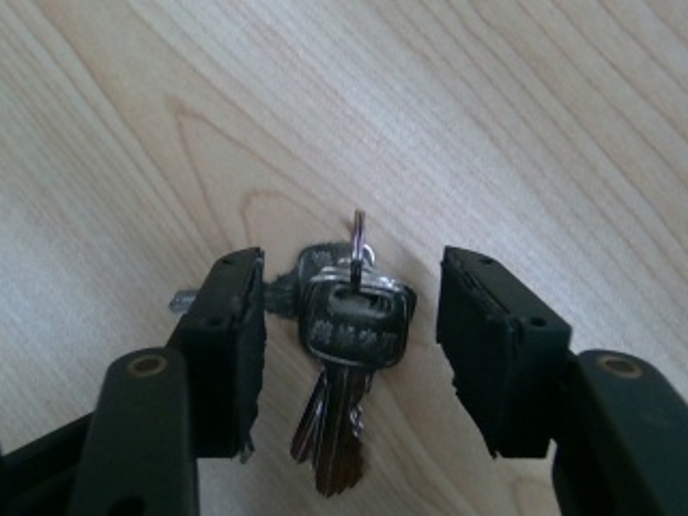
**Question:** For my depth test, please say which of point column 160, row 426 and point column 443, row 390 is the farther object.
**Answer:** Point column 443, row 390

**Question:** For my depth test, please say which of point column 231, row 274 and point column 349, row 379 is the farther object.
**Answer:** Point column 349, row 379

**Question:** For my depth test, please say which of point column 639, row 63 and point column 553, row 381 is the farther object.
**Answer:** Point column 639, row 63

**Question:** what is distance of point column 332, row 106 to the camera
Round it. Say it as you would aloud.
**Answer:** Twelve centimetres

